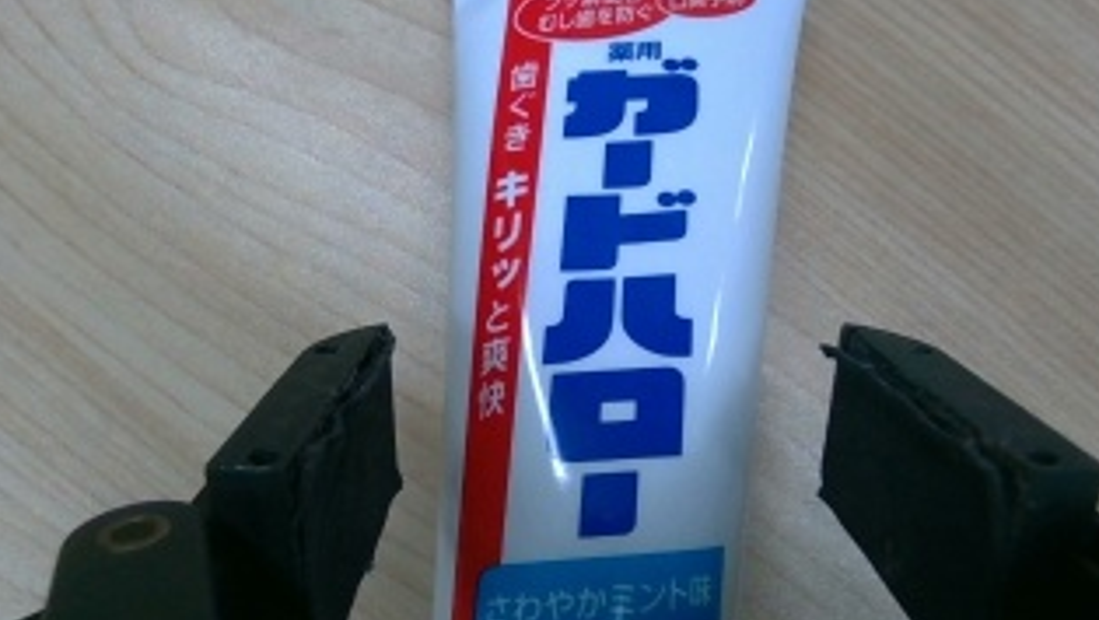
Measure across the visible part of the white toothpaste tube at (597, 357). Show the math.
Real span ≈ 4.3 cm
Edge pixels: (448, 353), (756, 363)
Span in the image = √((756 − 448)² + (363 − 353)²) = 308 px
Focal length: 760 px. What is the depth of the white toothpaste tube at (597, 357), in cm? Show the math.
Distance from the camera = focal length × real span / span in the image = 760 × 4.3 / 308 = 10.6 cm
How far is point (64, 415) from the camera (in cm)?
12.7
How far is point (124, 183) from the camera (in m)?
0.132
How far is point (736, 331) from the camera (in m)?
0.104
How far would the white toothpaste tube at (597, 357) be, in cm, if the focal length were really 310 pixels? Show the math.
Distance from the camera = focal length × real span / span in the image = 310 × 4.3 / 308 = 4.3 cm
